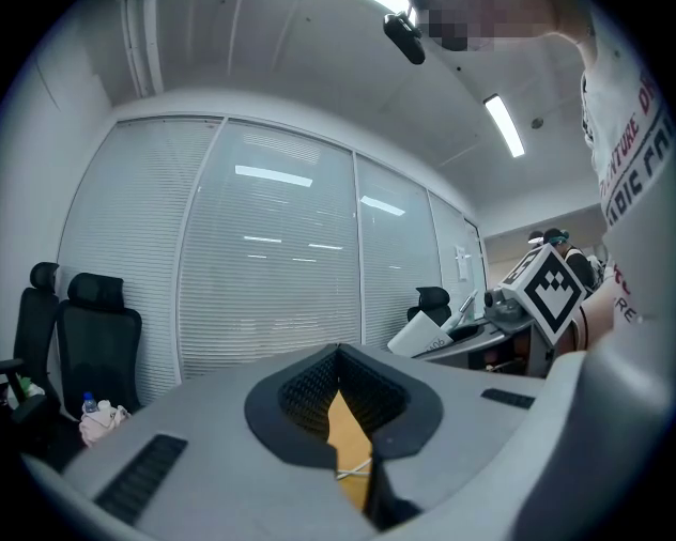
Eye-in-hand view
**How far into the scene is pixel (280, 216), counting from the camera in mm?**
892

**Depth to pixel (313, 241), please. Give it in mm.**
967

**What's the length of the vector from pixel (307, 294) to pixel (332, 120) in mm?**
1613

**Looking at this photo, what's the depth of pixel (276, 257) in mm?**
855

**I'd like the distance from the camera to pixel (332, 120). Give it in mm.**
1200

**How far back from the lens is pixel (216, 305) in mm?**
684

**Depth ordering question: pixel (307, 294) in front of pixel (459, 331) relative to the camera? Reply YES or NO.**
NO

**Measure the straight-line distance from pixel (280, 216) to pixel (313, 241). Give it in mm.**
247

